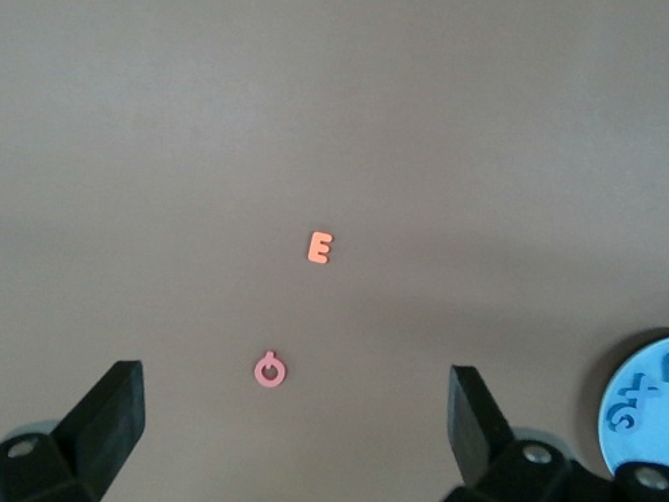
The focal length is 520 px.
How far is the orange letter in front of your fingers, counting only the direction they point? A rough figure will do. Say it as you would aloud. Thirty-nine centimetres.
